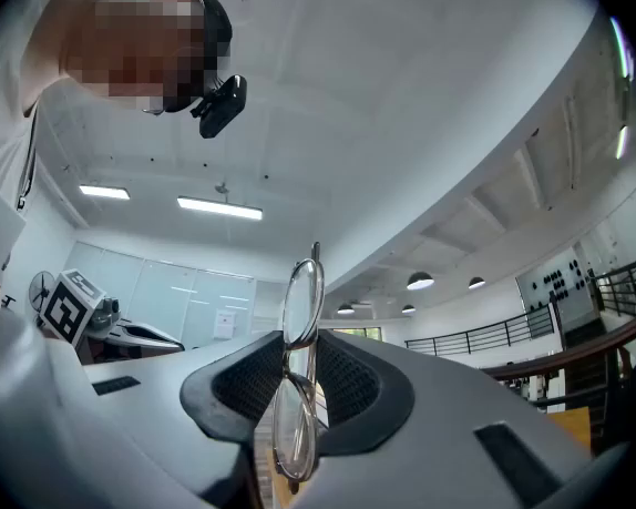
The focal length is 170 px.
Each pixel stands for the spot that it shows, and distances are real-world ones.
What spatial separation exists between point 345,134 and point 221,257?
10.835 feet

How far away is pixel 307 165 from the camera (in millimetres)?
2767

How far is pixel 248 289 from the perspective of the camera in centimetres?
315.3

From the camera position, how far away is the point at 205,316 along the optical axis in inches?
102.17

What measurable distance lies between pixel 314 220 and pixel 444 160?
2849 millimetres

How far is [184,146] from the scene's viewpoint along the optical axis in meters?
2.168

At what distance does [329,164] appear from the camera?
2764 millimetres

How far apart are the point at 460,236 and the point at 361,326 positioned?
5.303m

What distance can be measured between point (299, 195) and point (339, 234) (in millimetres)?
1145

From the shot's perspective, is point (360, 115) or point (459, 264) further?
point (459, 264)

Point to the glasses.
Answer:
(298,395)

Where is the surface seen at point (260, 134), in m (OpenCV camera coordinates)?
(-0.883, -1.898, 2.229)

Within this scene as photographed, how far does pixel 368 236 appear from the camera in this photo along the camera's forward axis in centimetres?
202.3

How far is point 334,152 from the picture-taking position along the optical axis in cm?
257.3

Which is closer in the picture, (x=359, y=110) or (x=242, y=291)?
(x=359, y=110)

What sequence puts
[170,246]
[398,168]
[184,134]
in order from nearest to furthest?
[398,168]
[184,134]
[170,246]

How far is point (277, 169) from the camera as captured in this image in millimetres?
2783

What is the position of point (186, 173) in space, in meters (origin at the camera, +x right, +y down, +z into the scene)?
(-2.552, -1.577, 2.549)
